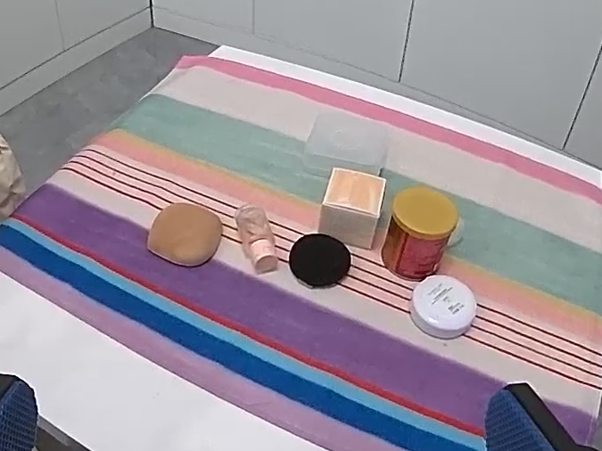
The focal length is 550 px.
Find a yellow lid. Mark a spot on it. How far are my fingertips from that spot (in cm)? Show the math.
Where the fingertips would meet: at (262, 377), depth ≈ 12.9 cm
Yellow lid: at (424, 208), depth ≈ 44.2 cm
Forward = object depth − fingertip depth = 44.2 − 12.9 = 31.3 cm
Right of the fingertips ≈ 13.7 cm
Down from the fingertips ≈ -5.2 cm
Total distance = √(forward² + right² + down²) = √(31.3² + 13.7² + (-5.2)²) = 34.6 cm
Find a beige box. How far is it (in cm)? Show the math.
Position in the image: (353, 207)
Opposite edges: (343, 243), (359, 171)
Size in the image = √((359 − 343)² + (243 − 171)²) = 74 px
Real size ≈ 6.6 cm
Depth = focal length × real size ÷ size in the image = 550 × 6.6 ÷ 74 = 49.1 cm
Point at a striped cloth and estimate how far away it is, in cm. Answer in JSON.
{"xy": [165, 324], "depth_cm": 43.1}
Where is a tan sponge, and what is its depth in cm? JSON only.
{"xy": [182, 235], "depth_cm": 47.9}
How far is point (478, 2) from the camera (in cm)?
113.4
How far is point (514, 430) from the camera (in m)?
0.095
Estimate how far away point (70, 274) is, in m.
0.463
